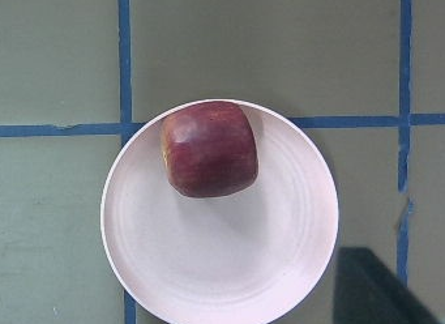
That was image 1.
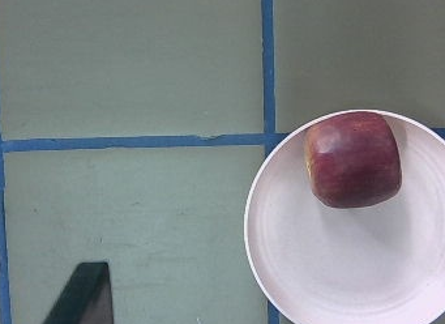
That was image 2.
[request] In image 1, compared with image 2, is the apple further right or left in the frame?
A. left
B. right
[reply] A
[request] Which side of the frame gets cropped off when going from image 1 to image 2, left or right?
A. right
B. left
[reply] A
